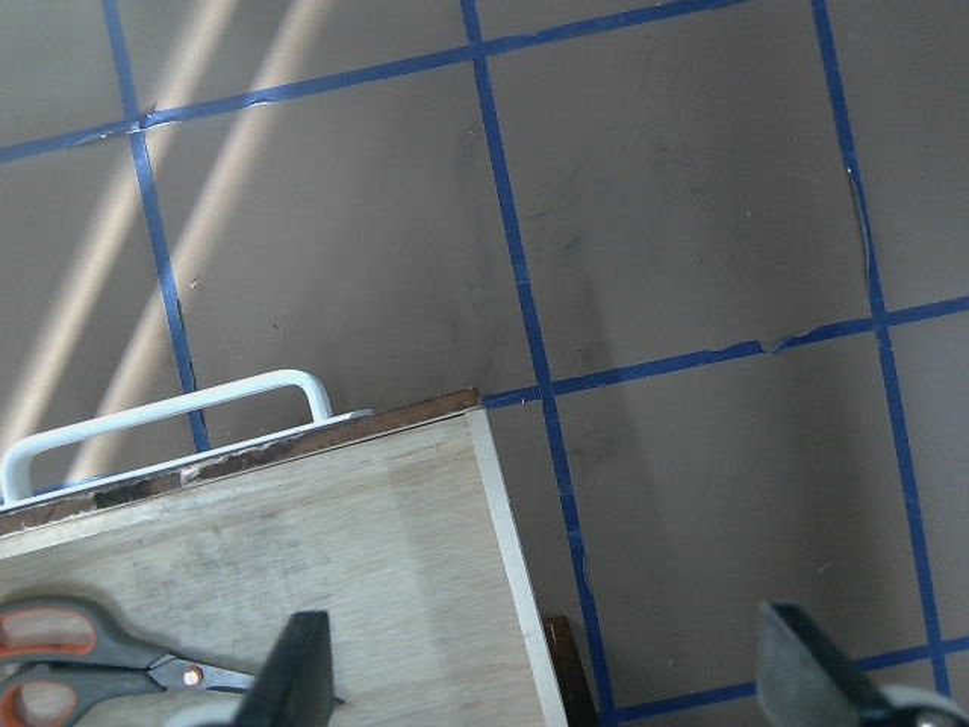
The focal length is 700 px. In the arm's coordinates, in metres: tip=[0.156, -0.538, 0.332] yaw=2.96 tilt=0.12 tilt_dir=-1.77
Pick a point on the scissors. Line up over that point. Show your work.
Scissors: pixel (79, 658)
Where the gripper would land: (509, 458)
Error right in the image ≈ -0.230 m
Error up in the image ≈ -0.088 m
Image right, in the arm's axes = (cos(yaw), sin(yaw)) = (cos(2.96), sin(2.96)) = (-0.984, 0.181)
Image up, in the arm's axes = (-sin(yaw), cos(yaw)) = (-0.181, -0.984)
Move = error right × image right + error up × image up = -0.230 × (-0.984, 0.181) + (-0.088) × (-0.181, -0.984) = (0.242, 0.045) m
New position = tip + move = (0.156, -0.538) + (0.242, 0.045) = (0.398, -0.493) m
Length of the move = √(0.242² + 0.045²) = 0.246 m
Lined up before moving (within 0.02 m)? 0.246 ≥ 0.02, so no
